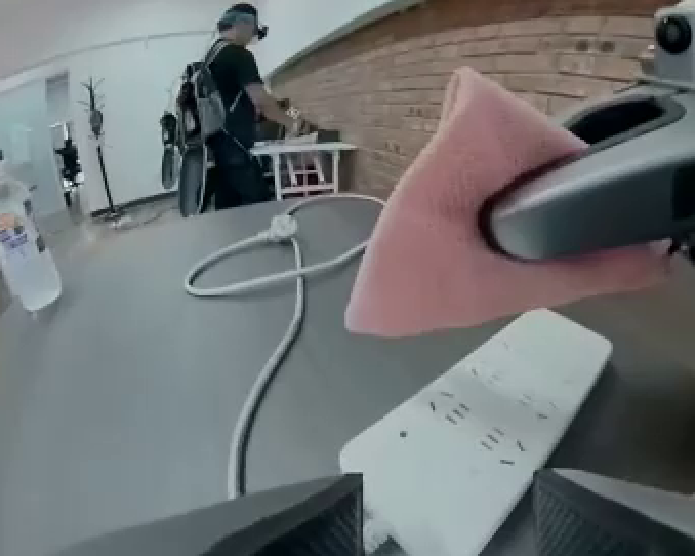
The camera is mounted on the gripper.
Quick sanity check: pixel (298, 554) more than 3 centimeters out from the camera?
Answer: Yes.
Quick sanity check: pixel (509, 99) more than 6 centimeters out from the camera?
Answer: Yes.
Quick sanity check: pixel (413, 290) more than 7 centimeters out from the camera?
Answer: Yes.
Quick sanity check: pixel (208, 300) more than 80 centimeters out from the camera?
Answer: No.
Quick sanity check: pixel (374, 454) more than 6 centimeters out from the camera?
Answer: Yes.
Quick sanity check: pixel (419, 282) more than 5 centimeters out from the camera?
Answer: Yes.
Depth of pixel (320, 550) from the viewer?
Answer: Approx. 4.9 centimeters.
